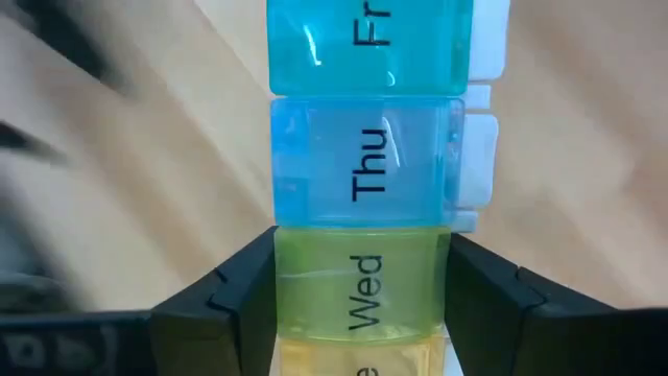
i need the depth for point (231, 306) 60mm
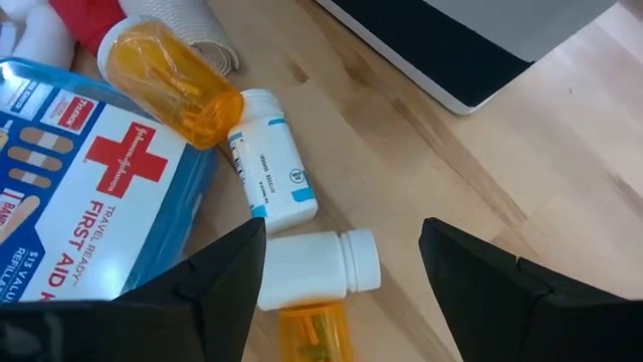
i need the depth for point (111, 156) 183mm
